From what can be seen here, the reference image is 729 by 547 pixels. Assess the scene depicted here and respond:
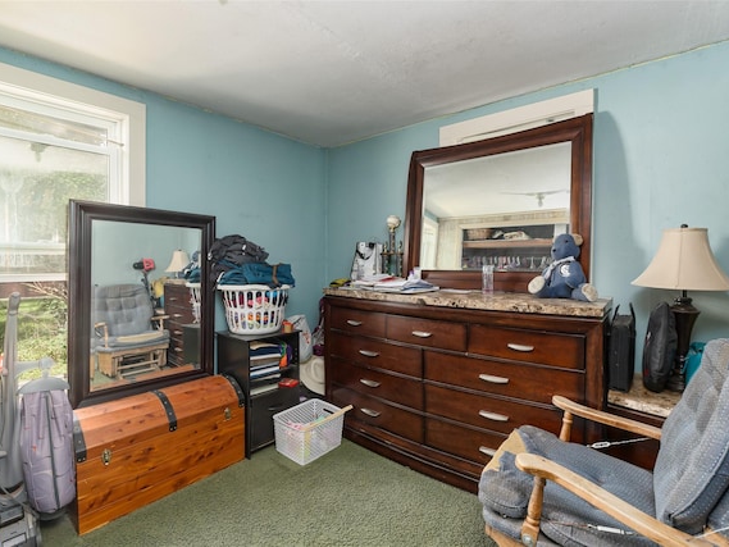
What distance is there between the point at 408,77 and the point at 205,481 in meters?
2.73

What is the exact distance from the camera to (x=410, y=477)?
215 centimetres

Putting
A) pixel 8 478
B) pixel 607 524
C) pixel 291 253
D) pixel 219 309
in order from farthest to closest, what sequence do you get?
1. pixel 291 253
2. pixel 219 309
3. pixel 8 478
4. pixel 607 524

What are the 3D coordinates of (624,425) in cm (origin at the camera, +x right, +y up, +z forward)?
(106, -62, 146)

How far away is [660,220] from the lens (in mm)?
1967

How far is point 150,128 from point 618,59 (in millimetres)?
2851

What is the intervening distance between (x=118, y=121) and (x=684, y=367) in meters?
3.48

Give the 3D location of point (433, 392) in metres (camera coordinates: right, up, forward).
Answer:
(0.41, -0.71, 2.11)

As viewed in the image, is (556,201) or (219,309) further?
(219,309)

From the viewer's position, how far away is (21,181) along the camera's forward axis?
1.93 metres

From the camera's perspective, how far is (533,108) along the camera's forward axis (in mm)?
2332

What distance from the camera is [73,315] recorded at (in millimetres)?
1974

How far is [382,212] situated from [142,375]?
2151mm

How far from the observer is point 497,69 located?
208 centimetres

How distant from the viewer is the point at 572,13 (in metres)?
1.60

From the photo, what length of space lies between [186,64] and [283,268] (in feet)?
4.51

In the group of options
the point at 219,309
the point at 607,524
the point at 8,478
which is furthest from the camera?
the point at 219,309

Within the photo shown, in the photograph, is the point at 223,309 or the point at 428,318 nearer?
the point at 428,318

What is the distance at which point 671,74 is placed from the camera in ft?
6.35

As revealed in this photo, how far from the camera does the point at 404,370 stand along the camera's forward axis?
2.23m

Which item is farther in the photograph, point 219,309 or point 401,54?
point 219,309

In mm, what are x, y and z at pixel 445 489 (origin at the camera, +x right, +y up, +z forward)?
(457, -1225, 2016)

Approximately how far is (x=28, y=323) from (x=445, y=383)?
2393 mm
